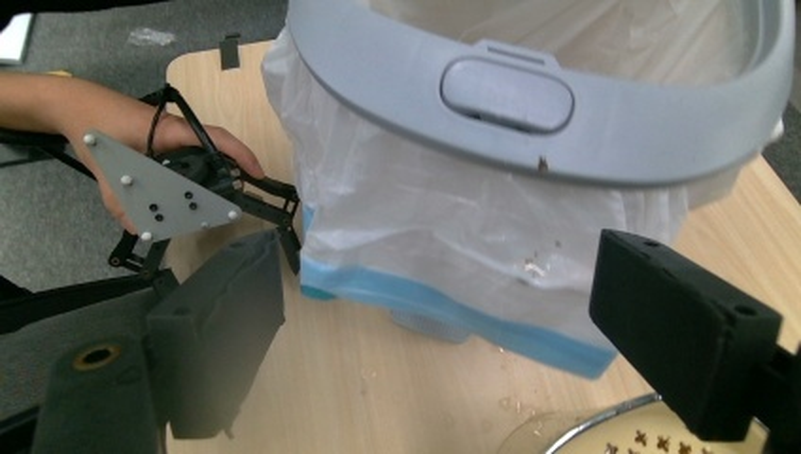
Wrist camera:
how long is the push-button latch at [509, 93] actually, not in the image
I need it in cm. Round it. 4 cm
The push-button latch at [509, 93] and the blue hem at [454, 307]: which is further from the camera? the blue hem
